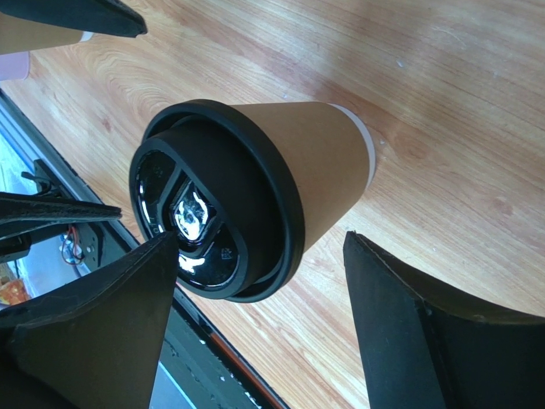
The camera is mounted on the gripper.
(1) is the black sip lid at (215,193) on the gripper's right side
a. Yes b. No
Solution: b
